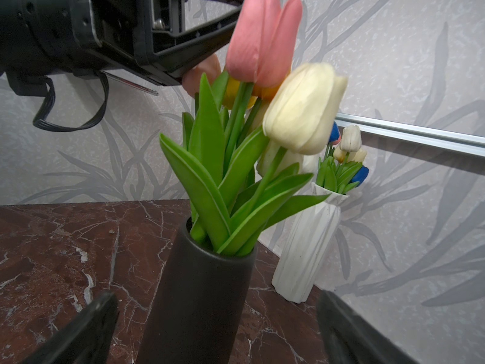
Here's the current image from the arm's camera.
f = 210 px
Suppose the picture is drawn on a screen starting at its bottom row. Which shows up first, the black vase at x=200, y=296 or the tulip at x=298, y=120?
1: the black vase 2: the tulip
1
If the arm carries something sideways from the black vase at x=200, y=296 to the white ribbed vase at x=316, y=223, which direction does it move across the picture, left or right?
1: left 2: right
2
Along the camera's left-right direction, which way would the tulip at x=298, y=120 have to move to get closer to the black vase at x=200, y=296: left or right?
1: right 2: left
2
